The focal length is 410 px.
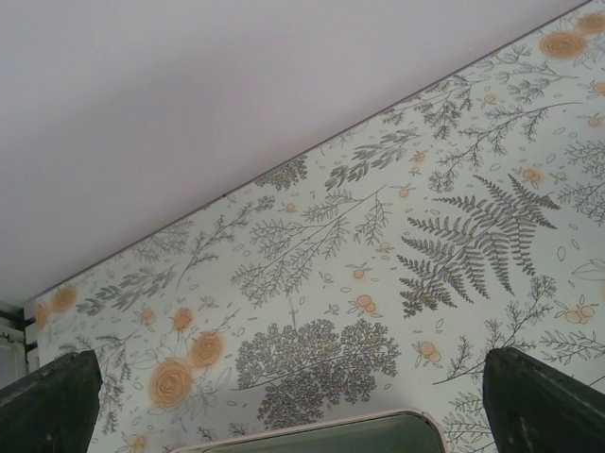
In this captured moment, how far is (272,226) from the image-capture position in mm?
392

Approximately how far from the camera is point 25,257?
1.271ft

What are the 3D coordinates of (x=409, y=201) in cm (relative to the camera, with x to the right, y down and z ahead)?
(9.6, -2.3, 37.4)

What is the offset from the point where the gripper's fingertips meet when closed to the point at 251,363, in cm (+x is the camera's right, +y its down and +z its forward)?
(-3.9, 7.9, 23.9)

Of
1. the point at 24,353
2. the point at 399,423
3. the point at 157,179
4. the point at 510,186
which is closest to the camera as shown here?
the point at 399,423

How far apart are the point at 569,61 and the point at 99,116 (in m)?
0.437

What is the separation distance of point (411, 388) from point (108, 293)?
0.963 feet

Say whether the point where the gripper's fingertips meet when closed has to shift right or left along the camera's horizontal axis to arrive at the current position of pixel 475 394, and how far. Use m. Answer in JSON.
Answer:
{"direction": "right", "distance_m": 0.124}

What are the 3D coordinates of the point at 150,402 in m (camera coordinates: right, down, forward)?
(-0.128, 0.148, 0.336)

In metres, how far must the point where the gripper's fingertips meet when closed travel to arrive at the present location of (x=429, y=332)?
0.247

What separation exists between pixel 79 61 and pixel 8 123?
0.073 meters

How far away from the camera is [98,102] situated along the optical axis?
1.002 ft

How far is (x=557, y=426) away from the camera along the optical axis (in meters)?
0.071

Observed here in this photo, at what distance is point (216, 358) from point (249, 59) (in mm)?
250

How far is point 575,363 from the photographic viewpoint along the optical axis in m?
0.287

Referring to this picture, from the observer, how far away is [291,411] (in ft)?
1.017

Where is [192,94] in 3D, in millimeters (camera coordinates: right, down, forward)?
(-92, -109, 334)

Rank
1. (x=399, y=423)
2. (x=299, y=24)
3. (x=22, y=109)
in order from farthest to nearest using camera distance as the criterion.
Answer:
1. (x=299, y=24)
2. (x=22, y=109)
3. (x=399, y=423)

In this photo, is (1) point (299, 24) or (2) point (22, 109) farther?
(1) point (299, 24)

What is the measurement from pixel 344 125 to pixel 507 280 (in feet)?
0.719

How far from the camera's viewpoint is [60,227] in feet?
1.243

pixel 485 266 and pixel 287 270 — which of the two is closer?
pixel 485 266

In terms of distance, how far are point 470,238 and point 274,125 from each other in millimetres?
204

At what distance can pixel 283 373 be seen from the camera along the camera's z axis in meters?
0.325

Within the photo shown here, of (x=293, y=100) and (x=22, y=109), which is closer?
(x=22, y=109)

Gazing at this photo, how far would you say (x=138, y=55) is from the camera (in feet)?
0.953

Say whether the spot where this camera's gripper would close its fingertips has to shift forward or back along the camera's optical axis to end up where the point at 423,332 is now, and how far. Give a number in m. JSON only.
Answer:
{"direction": "forward", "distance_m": 0.222}
